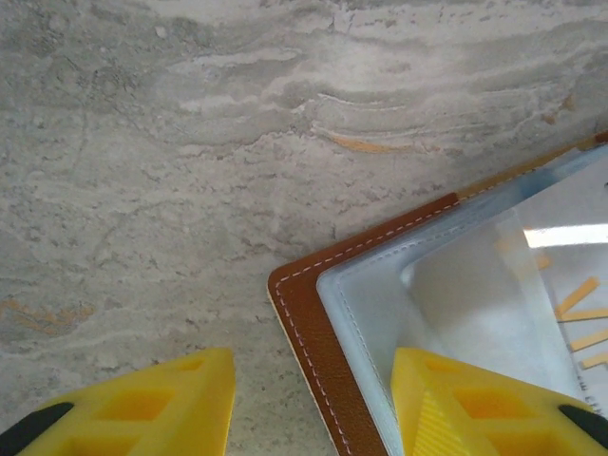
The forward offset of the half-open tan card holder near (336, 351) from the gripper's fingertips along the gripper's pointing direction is 0.8 cm.
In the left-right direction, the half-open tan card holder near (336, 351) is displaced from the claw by 0.6 cm right.
